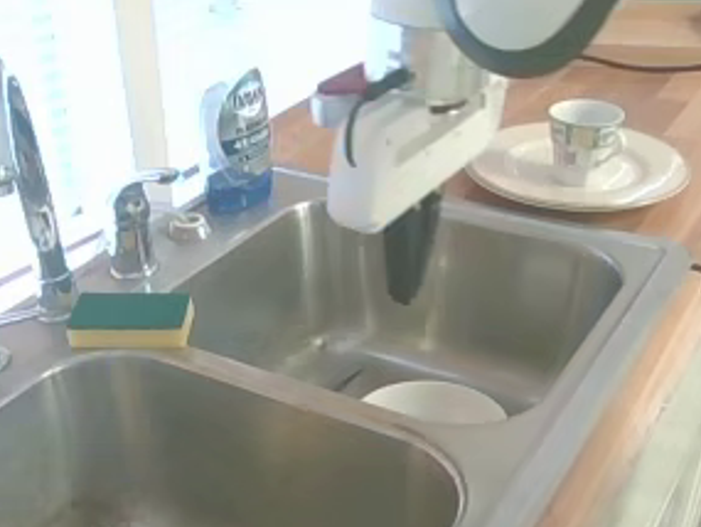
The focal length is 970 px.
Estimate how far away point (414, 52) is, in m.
0.63
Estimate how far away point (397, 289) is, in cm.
76.7
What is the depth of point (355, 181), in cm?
63.7
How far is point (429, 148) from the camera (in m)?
0.69
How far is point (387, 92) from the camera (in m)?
0.63
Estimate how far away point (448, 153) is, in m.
0.72
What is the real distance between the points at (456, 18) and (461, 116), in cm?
19.3
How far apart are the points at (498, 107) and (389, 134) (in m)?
0.17
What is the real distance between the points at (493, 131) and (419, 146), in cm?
12.3
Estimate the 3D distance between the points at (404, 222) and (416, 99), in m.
0.10
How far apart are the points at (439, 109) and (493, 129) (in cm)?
11.9
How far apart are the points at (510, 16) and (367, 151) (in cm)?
14.3
